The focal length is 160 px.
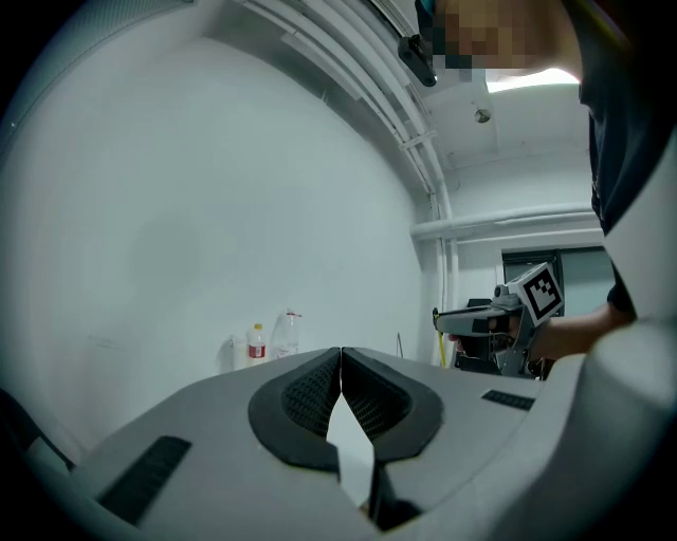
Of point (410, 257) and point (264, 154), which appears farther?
point (410, 257)

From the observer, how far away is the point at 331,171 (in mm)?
1002

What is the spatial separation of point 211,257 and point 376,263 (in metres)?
1.143

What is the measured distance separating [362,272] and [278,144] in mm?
987

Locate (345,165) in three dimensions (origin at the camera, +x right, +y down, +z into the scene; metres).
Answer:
(0.044, -0.823, 1.119)

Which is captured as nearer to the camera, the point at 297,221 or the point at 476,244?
the point at 297,221

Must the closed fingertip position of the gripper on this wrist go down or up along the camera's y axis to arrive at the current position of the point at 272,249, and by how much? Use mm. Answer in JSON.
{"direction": "up", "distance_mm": 145}

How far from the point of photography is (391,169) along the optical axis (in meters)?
1.811

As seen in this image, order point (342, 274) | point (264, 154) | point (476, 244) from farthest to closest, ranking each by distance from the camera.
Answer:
1. point (476, 244)
2. point (342, 274)
3. point (264, 154)

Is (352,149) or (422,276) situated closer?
(352,149)

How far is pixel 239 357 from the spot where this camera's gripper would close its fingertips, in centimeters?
60.0

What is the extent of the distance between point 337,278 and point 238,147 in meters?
0.888

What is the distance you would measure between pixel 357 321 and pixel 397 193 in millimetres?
1627

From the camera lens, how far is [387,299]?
144.4cm

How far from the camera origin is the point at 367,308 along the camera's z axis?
47.26 inches

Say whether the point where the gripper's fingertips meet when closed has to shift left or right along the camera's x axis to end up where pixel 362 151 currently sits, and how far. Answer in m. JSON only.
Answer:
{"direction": "right", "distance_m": 0.209}

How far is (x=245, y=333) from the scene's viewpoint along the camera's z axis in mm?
577

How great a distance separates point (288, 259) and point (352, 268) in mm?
492

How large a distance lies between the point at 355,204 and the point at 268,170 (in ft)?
2.266

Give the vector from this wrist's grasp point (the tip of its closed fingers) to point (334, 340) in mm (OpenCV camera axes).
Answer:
(-39, 386, 828)

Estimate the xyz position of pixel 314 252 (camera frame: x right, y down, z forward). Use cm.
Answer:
(-13.8, -10.0, 86.9)

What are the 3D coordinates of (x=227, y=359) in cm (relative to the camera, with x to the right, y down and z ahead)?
(-44.6, 35.9, 51.0)

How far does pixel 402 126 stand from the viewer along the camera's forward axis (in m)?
1.233

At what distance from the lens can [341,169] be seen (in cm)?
107.9

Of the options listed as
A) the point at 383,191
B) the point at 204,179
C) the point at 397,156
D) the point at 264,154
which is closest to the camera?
the point at 204,179

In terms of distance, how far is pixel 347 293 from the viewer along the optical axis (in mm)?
1046

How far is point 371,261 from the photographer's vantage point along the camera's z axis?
1.279m
